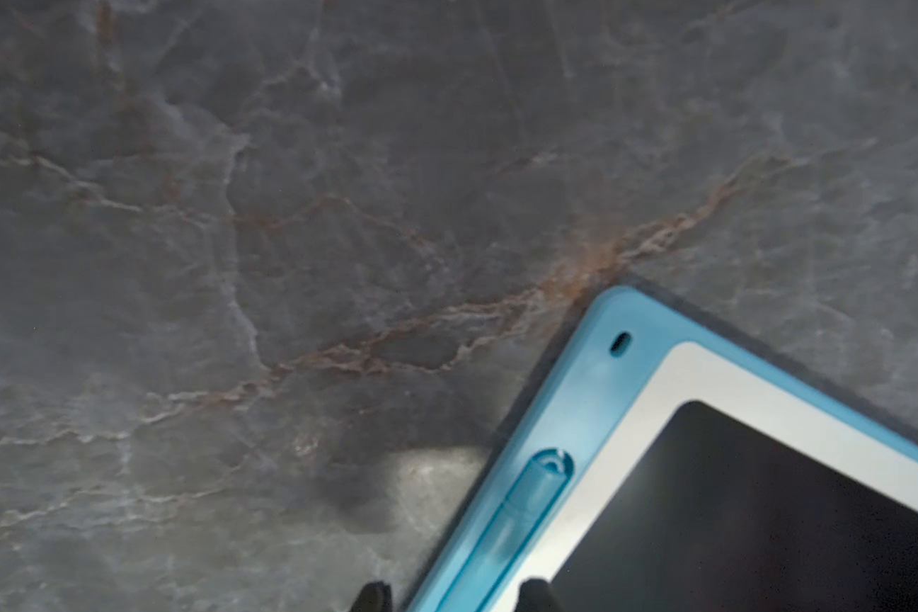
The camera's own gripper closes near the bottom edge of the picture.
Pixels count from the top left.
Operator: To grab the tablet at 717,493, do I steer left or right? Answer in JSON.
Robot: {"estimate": "right"}
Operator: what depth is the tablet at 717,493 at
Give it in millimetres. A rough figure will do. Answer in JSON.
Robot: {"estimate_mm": 96}
